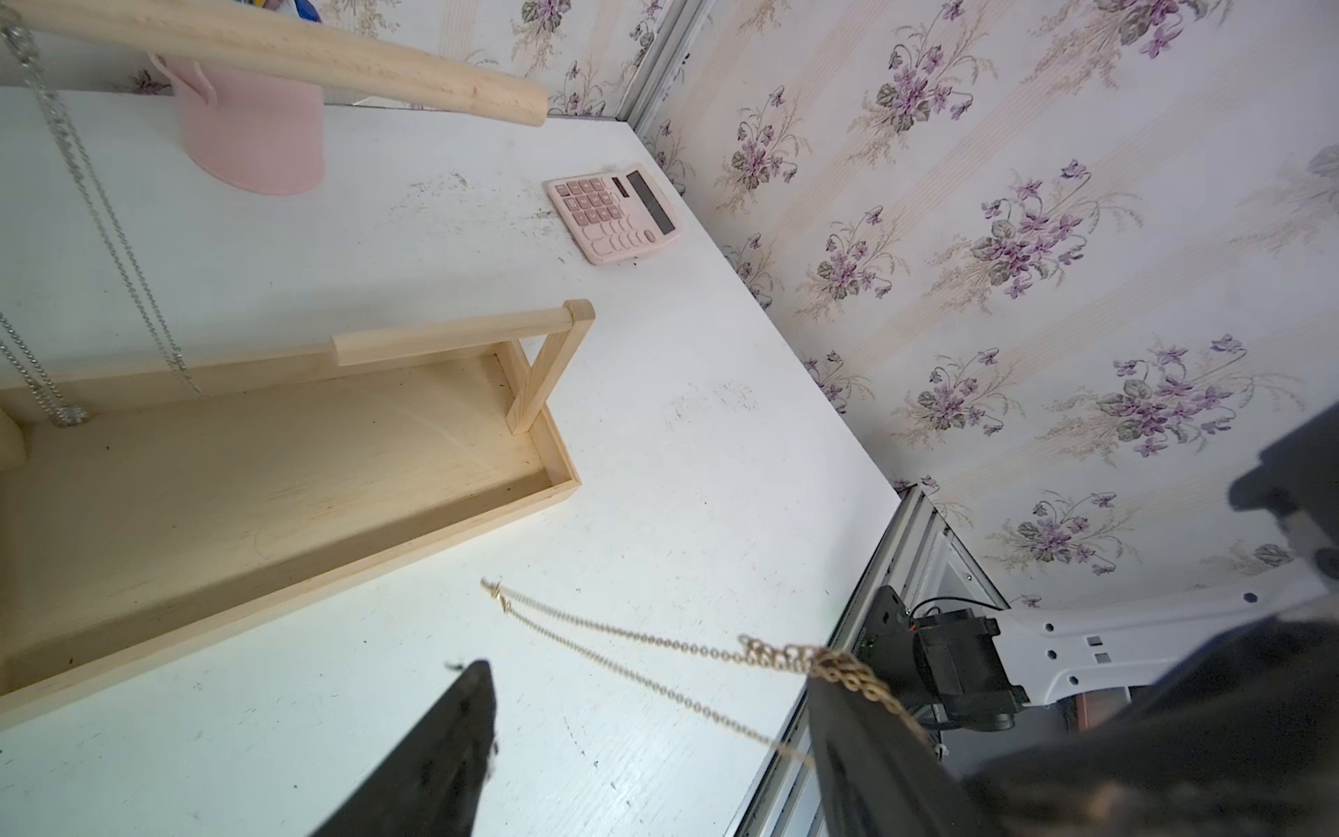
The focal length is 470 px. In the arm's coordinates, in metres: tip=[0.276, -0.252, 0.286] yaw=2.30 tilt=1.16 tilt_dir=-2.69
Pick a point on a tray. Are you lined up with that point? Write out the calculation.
Tray: pixel (188, 515)
Where the gripper would land if it went straight down: (424, 735)
Offset right in the picture ~ -0.156 m
Offset up in the picture ~ 0.097 m
Picture right, in the arm's axes = (cos(yaw), sin(yaw)) = (cos(2.30), sin(2.30)) = (-0.666, 0.746)
Picture up, in the arm's axes = (-sin(yaw), cos(yaw)) = (-0.746, -0.666)
Move = offset right * picture right + offset up * picture up = -0.156 * (-0.666, 0.746) + 0.097 * (-0.746, -0.666) = (0.032, -0.181) m
Target = tip + move = (0.276, -0.252) + (0.032, -0.181) = (0.308, -0.433) m
Distance to move = sqrt(0.032**2 + (-0.181)**2) = 0.184 m
Lined up (within 0.02 m)? 0.184 >= 0.02, so no
